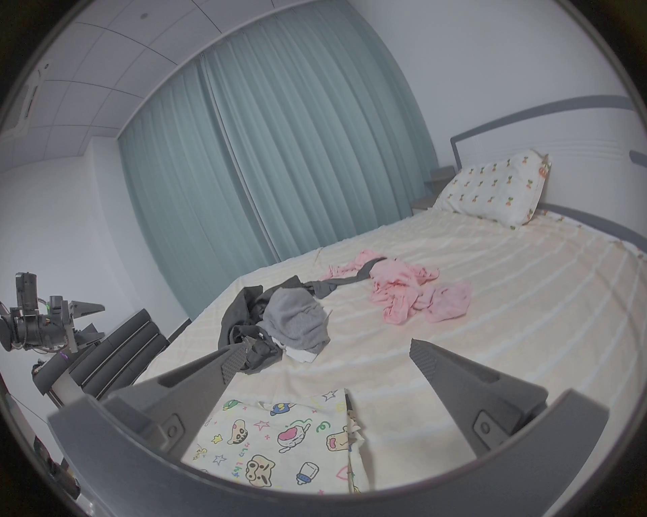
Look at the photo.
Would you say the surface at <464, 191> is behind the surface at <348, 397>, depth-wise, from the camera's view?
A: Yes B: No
A
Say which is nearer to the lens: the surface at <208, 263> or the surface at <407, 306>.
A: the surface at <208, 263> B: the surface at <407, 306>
B
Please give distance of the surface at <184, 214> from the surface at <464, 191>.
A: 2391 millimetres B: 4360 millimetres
A
